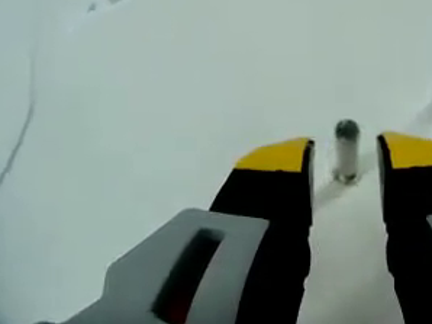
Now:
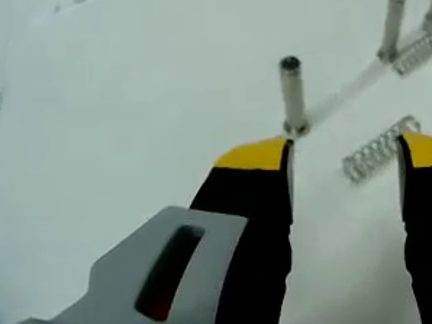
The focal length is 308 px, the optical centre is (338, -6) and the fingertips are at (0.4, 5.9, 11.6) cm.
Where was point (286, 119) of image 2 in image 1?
[336, 168]
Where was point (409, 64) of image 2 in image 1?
out of view
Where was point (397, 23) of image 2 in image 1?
out of view
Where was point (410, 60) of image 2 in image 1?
out of view
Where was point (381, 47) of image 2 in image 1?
out of view
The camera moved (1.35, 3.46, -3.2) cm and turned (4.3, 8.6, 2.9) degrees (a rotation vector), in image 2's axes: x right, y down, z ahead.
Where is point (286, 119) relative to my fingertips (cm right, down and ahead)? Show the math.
In image 1: (336, 168)
Lens distortion: too large to triangulate
Estimated depth ≈ 17.9 cm
Right of the camera ≈ -3.2 cm
Down from the camera ≈ 7.8 cm
From the fingertips = (right, down, depth) - fingertips = (-3.2, 7.8, 17.9) - (0.4, 5.9, 11.6) = (-3.6, 1.9, 6.3) cm
Between the fingers? no
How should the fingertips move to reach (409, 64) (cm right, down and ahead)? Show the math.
In image 1: out of view, so can't triangulate
Estimated depth ≈ 23.2 cm
Right of the camera ≈ 5.6 cm
Down from the camera ≈ 5.5 cm
From the fingertips = (right, down, depth) - fingertips = (5.6, 5.5, 23.2) - (0.4, 5.9, 11.6) = (5.2, -0.4, 11.6) cm
Between the fingers? no
